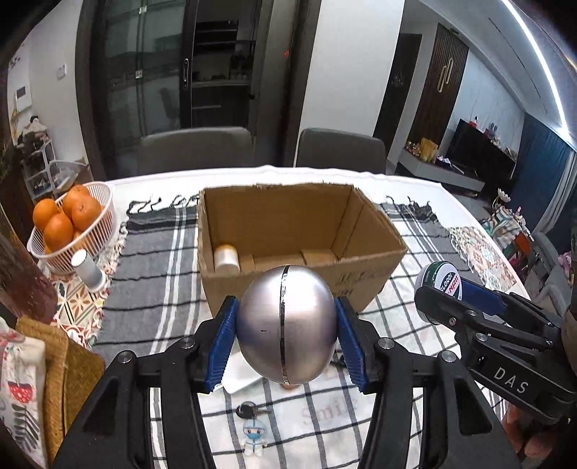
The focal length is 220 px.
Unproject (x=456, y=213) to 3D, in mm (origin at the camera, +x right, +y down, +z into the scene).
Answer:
(653, -123, 663)

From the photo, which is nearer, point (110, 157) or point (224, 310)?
point (224, 310)

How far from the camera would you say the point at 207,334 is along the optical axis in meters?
0.082

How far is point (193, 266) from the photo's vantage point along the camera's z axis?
1.195 ft

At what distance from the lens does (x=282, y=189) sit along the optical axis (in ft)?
0.999

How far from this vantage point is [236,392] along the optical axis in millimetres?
235

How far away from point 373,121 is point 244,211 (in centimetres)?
154.8

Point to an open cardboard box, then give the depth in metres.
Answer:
[368, 231], 0.315 metres

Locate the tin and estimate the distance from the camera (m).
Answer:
(442, 283), 0.130 m

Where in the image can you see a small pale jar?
(226, 257)

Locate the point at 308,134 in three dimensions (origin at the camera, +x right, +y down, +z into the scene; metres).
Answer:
(0.075, -0.374, 0.682)

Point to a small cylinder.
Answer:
(88,271)

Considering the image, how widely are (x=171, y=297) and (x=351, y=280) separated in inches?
10.74

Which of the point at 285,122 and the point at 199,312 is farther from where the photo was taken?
the point at 285,122

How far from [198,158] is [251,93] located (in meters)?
1.092

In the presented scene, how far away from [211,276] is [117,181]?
63.3 centimetres

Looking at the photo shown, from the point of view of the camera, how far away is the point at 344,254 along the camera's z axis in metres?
0.387

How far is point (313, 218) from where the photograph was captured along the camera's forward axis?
1.169ft

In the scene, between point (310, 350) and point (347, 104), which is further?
point (347, 104)

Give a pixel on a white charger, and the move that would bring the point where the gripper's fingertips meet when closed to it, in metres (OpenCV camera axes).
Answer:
(240, 375), offset (-0.056, 0.125, 0.104)

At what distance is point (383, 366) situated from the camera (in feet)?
0.215

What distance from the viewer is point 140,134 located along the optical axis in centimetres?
118.1
